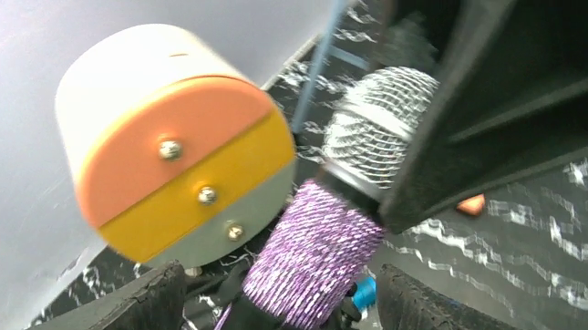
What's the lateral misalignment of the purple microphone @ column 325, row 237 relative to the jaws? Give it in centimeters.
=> 1.7 to the right
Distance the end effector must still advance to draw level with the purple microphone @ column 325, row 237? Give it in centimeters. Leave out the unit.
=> 0.8
